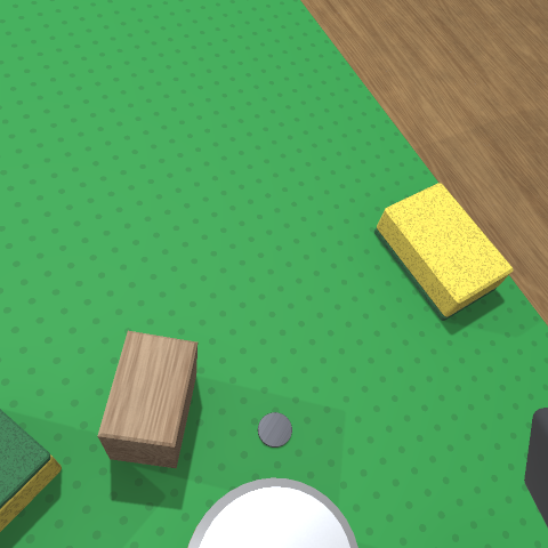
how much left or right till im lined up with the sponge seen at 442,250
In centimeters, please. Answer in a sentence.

I need to move sideways to line up with the sponge seen at 442,250, and the move is 10.2 centimeters to the right.

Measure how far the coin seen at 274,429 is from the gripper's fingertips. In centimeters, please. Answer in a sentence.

The gap between the jaw tips and the coin seen at 274,429 is about 27.3 centimeters.

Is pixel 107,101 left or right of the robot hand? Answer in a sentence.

For alignment with pixel 107,101, the direction of travel is left.

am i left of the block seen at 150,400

No.

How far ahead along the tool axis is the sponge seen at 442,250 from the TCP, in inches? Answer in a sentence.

To be level with the sponge seen at 442,250, the gripper must still advance 12.2 inches.

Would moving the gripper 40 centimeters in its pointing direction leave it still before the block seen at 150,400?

No.

